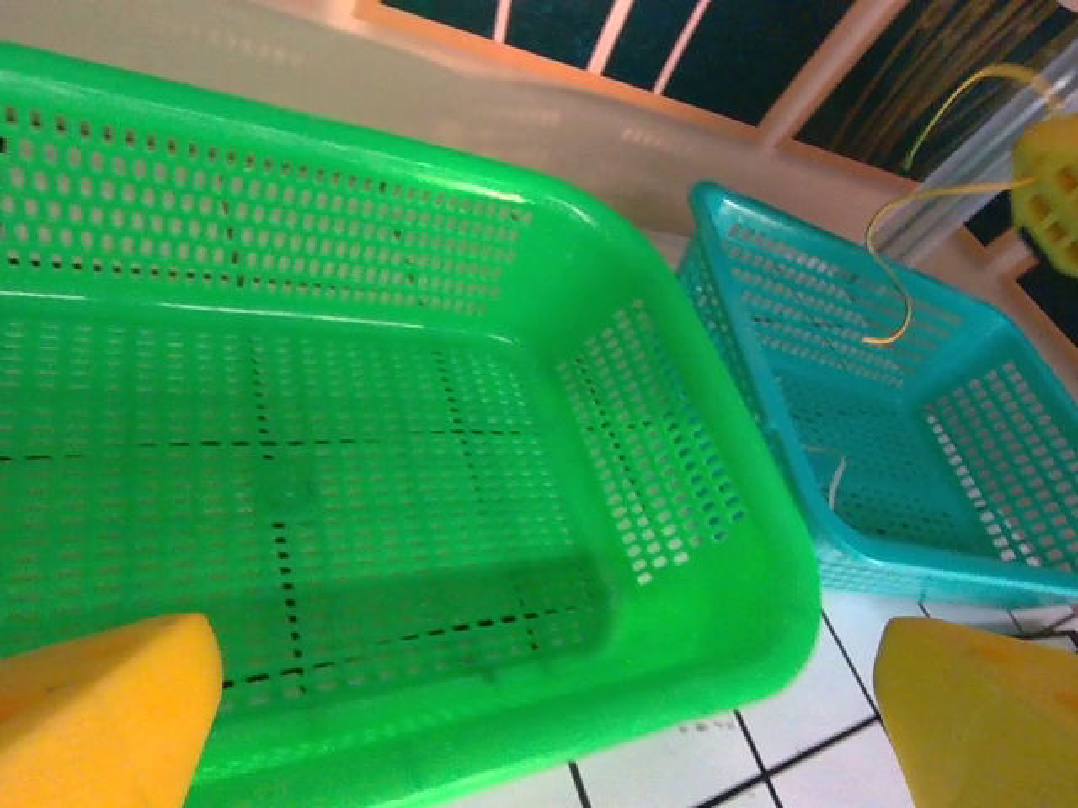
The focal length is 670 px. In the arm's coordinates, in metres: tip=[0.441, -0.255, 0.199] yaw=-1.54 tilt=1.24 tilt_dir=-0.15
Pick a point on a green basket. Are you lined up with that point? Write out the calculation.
Green basket: pixel (361, 396)
Spot straight below the gripper: (366, 782)
Gap right in the image ≈ -0.010 m
Gap up in the image ≈ 0.187 m
Image right, in the arm's axes = (cos(yaw), sin(yaw)) = (cos(-1.54), sin(-1.54)) = (0.031, -1.000)
Image up, in the arm's axes = (-sin(yaw), cos(yaw)) = (1.000, 0.031)
Move = gap right × image right + gap up × image up = -0.010 × (0.031, -1.000) + 0.187 × (1.000, 0.031) = (0.187, 0.016) m
Goal = tip + move = (0.441, -0.255) + (0.187, 0.016) = (0.628, -0.239) m
Length of the move = √(0.187² + 0.016²) = 0.188 m
Lined up (within 0.02 m)? 0.188 ≥ 0.02, so no
